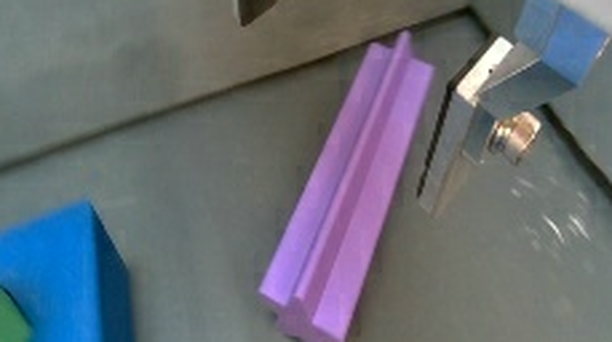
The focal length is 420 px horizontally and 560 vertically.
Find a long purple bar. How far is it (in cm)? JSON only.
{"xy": [314, 281], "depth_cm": 18.6}
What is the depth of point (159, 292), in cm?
22.3
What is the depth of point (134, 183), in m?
0.257
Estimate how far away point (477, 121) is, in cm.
10.6
